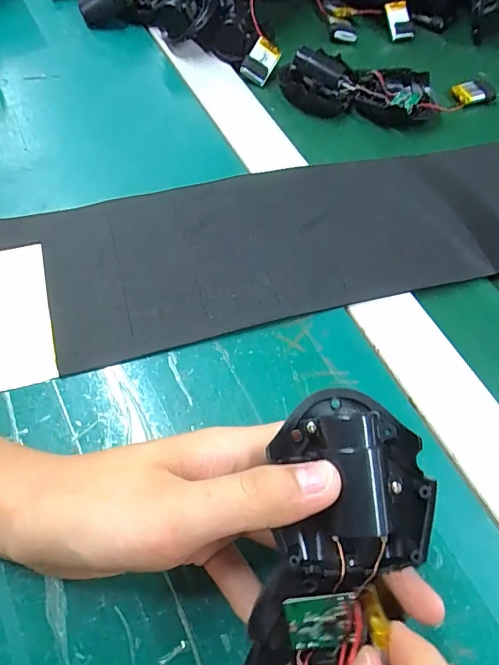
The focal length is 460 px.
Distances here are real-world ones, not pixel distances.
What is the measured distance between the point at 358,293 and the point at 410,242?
5.2cm

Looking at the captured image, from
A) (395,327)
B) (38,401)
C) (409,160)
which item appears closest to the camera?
(38,401)

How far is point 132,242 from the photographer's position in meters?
0.266

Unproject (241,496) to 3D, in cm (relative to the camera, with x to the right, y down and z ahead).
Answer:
(-0.3, 5.0, 13.8)

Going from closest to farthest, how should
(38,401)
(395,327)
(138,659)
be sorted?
(138,659) < (38,401) < (395,327)

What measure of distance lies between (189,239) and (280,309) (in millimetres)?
69

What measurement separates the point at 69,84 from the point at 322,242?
8.96 inches

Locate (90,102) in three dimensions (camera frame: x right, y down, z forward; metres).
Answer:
(-0.117, -0.169, 0.334)

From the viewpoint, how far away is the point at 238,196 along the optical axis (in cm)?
28.6

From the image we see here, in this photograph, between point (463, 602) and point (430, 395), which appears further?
point (430, 395)

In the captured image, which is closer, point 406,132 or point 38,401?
point 38,401

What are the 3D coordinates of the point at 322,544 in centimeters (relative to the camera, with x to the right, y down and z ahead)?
(2.5, 7.3, 15.8)

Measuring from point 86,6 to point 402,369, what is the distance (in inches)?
14.59

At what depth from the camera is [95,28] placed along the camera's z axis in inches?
14.75

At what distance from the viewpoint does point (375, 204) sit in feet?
0.958

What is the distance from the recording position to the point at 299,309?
0.826 feet

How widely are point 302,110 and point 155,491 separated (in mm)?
302

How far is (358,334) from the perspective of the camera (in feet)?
0.822

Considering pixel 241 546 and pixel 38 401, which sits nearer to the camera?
pixel 241 546

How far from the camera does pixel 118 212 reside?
0.280 m

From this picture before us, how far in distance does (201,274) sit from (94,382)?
0.082 metres

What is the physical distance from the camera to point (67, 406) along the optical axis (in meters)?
0.226

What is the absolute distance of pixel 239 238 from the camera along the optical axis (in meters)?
0.267
